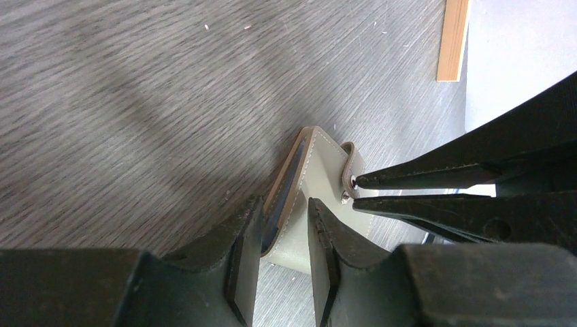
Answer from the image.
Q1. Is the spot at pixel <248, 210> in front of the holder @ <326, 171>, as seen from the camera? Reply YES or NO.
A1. YES

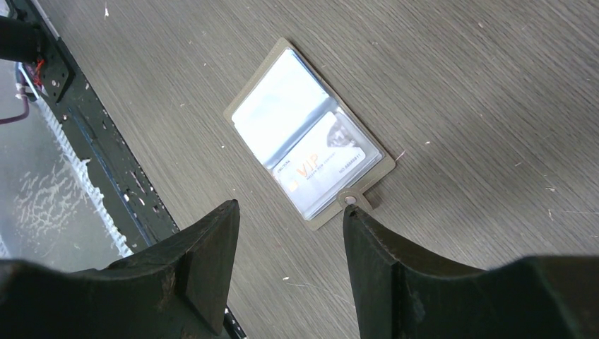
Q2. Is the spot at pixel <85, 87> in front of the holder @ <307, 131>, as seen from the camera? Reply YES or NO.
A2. NO

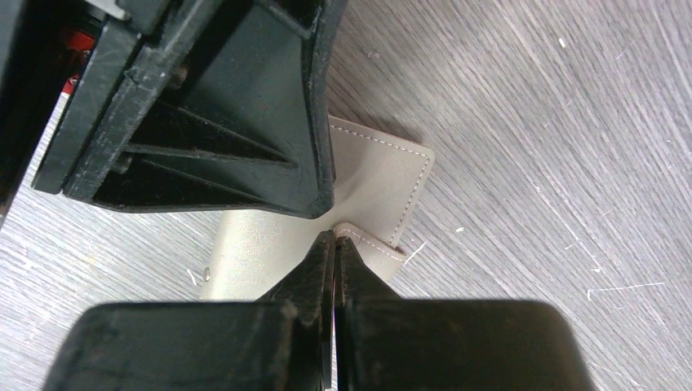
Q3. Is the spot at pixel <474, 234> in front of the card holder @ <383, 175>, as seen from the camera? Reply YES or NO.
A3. NO

